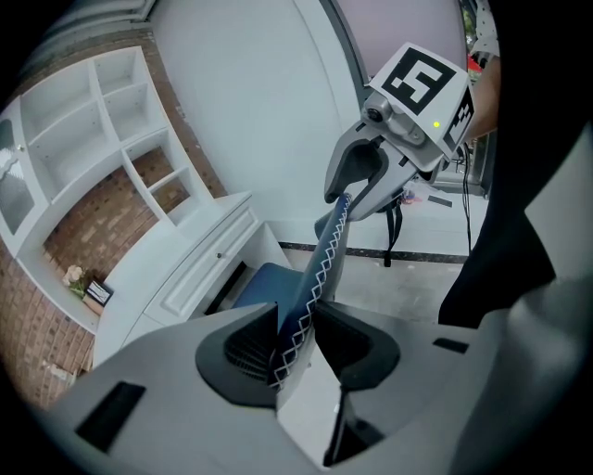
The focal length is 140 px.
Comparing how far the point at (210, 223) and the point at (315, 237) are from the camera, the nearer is the point at (210, 223).
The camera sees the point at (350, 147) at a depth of 15 cm.
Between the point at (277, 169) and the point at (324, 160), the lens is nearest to the point at (324, 160).
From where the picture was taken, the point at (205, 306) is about 98 cm away.
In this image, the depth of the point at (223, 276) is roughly 114 cm.
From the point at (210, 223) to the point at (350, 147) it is 51 cm.
